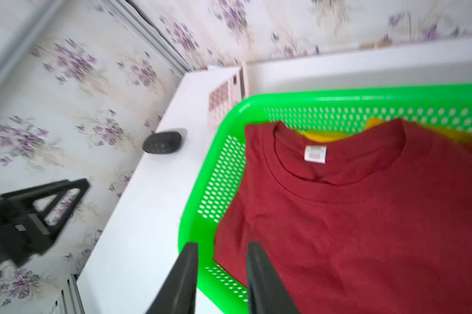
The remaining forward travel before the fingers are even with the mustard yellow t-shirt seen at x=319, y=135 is 206 millimetres.
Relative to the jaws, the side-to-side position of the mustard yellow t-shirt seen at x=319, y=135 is 147 millimetres right.
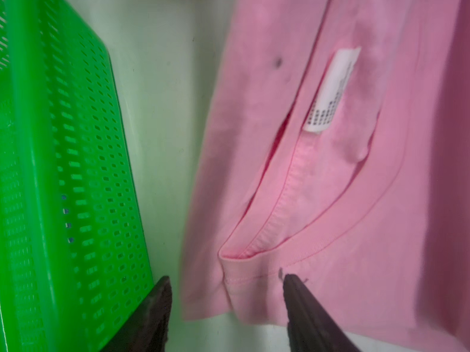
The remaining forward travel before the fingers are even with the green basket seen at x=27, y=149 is 20 millimetres.
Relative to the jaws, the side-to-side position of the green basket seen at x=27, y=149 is 88 millimetres left.
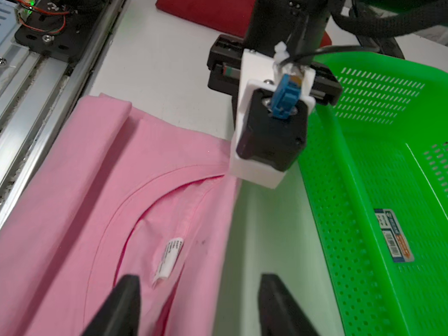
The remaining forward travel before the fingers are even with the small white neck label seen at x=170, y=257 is 98 millimetres.
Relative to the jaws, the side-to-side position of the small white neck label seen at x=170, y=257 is 19 millimetres left.
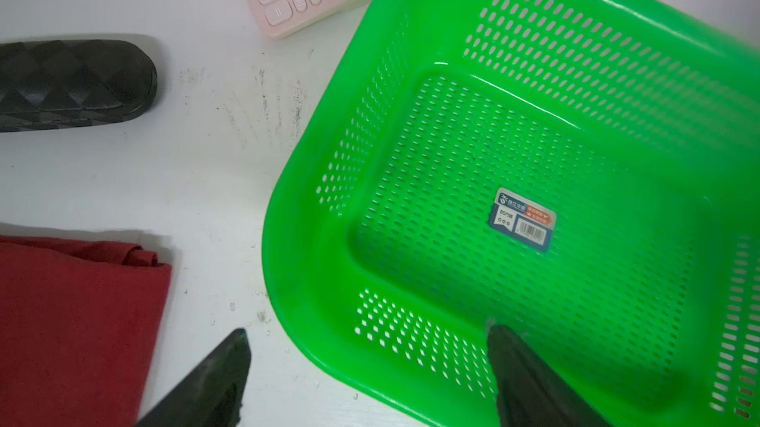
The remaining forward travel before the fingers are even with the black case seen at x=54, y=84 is 152 millimetres.
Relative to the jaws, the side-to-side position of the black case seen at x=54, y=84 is 230 millimetres left.
